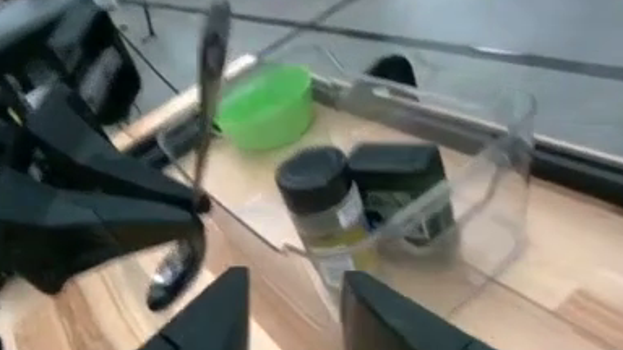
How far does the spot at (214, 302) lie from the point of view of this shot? Roughly 84 millimeters.
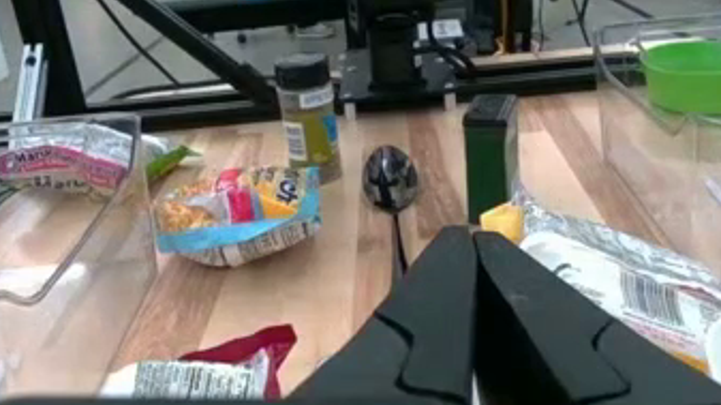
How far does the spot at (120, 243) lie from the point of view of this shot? Roughly 434 millimeters.
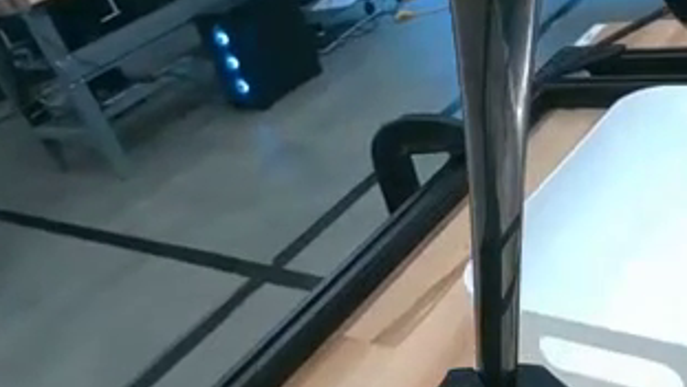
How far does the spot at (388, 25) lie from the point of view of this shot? Roughly 4193 millimeters.
